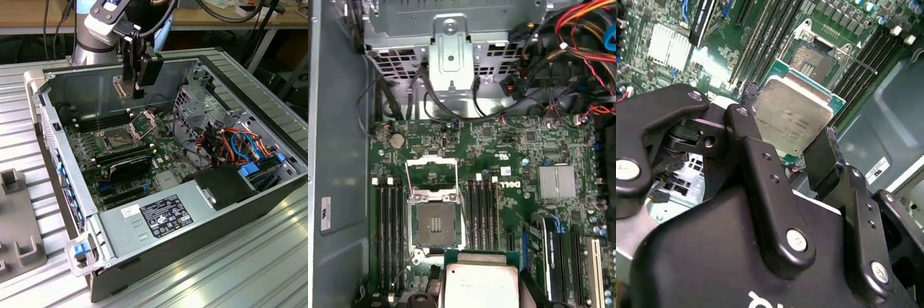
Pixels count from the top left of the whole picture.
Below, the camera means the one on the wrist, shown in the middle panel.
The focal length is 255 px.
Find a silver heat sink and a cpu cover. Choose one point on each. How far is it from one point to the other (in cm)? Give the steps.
Silver heat sink: pixel (556, 181), depth ~ 32.7 cm
Cpu cover: pixel (432, 172), depth ~ 34.4 cm
Difference in the image plane ~ 16.2 cm
Depth difference = 34.4 - 32.7 = 1.7 cm
Total distance = sqrt(difference in the image plane**2 + depth difference**2) = sqrt(16.2**2 + 1.7**2) = 16.3 cm
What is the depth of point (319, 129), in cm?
21.0
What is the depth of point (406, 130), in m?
0.35
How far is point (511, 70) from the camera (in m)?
0.34
